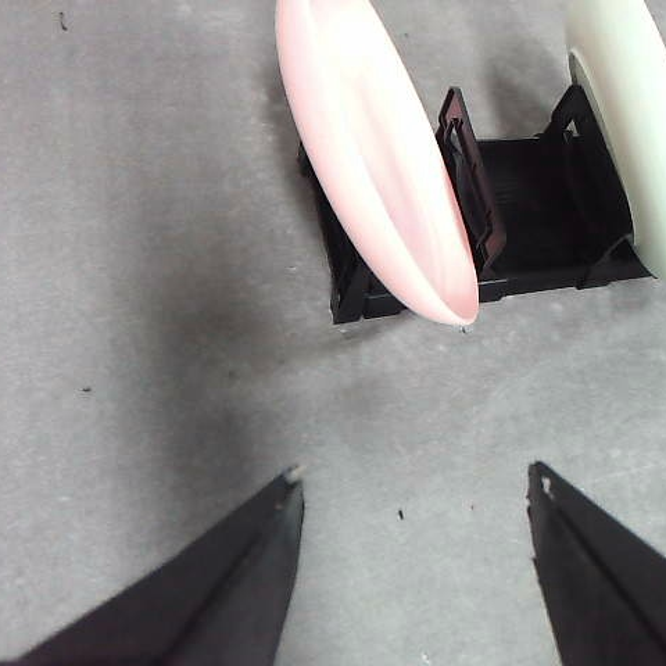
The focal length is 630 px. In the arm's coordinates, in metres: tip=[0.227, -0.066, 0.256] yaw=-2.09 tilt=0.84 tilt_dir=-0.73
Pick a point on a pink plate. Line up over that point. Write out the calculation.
Pink plate: pixel (379, 153)
Going straight down, the gripper lands at: (315, 588)
Gap right in the image ≈ 0.010 m
Gap up in the image ≈ 0.204 m
Image right, in the arm's axes = (cos(yaw), sin(yaw)) = (cos(-2.09), sin(-2.09)) = (-0.496, -0.868)
Image up, in the arm's axes = (-sin(yaw), cos(yaw)) = (0.868, -0.496)
Move = gap right × image right + gap up × image up = 0.010 × (-0.496, -0.868) + 0.204 × (0.868, -0.496) = (0.172, -0.110) m
Goal = tip + move = (0.227, -0.066) + (0.172, -0.110) = (0.399, -0.176) m
Length of the move = √(0.172² + (-0.110)²) = 0.204 m
Lined up before moving (within 0.02 m)? 0.204 ≥ 0.02, so no
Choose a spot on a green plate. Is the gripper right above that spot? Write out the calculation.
Green plate: pixel (648, 138)
Going straight down, the gripper lands at: (315, 588)
Gap right in the image ≈ 0.129 m
Gap up in the image ≈ 0.187 m
Image right, in the arm's axes = (cos(yaw), sin(yaw)) = (cos(-2.09), sin(-2.09)) = (-0.496, -0.868)
Image up, in the arm's axes = (-sin(yaw), cos(yaw)) = (0.868, -0.496)
Move = gap right × image right + gap up × image up = 0.129 × (-0.496, -0.868) + 0.187 × (0.868, -0.496) = (0.098, -0.205) m
Goal = tip + move = (0.227, -0.066) + (0.098, -0.205) = (0.325, -0.271) m
Length of the move = √(0.098² + (-0.205)²) = 0.227 m
Lined up (within 0.02 m)? 0.227 ≥ 0.02, so no
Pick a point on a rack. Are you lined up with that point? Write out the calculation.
Rack: pixel (545, 194)
Going straight down, the gripper lands at: (315, 588)
Gap right in the image ≈ 0.142 m
Gap up in the image ≈ 0.258 m
Image right, in the arm's axes = (cos(yaw), sin(yaw)) = (cos(-2.09), sin(-2.09)) = (-0.496, -0.868)
Image up, in the arm's axes = (-sin(yaw), cos(yaw)) = (0.868, -0.496)
Move = gap right × image right + gap up × image up = 0.142 × (-0.496, -0.868) + 0.258 × (0.868, -0.496) = (0.154, -0.251) m
Goal = tip + move = (0.227, -0.066) + (0.154, -0.251) = (0.381, -0.317) m
Length of the move = √(0.154² + (-0.251)²) = 0.294 m
Lined up (within 0.02 m)? 0.294 ≥ 0.02, so no
